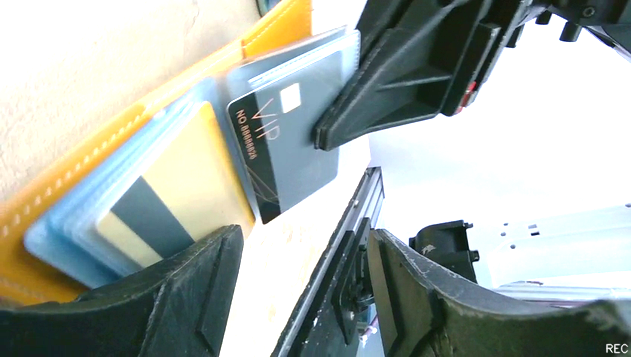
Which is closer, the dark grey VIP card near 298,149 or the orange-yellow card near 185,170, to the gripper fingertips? The dark grey VIP card.
